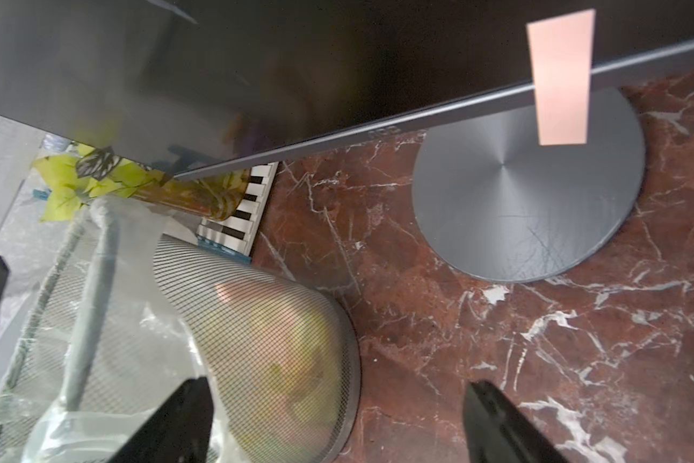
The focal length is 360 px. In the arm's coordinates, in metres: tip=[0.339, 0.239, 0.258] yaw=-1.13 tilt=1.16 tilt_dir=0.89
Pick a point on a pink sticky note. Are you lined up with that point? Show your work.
Pink sticky note: at (562, 35)
Where the gripper would land, going straight down: (593, 404)
Gap right in the image: about 0.070 m, ignoring height (the point only appears left of the landing spot because of the viewpoint)
Gap up in the image: about 0.107 m
Image right, in the arm's axes = (cos(yaw), sin(yaw)) = (cos(-1.13), sin(-1.13)) = (0.427, -0.904)
Image up, in the arm's axes = (-sin(yaw), cos(yaw)) = (0.904, 0.427)
Move = gap right * image right + gap up * image up = 0.070 * (0.427, -0.904) + 0.107 * (0.904, 0.427) = (0.127, -0.018) m
New position = tip + move = (0.339, 0.239) + (0.127, -0.018) = (0.466, 0.221) m
Length of the move = sqrt(0.127^2 + (-0.018)^2) = 0.128 m
Lined up (within 0.02 m)? 0.128 >= 0.02, so no
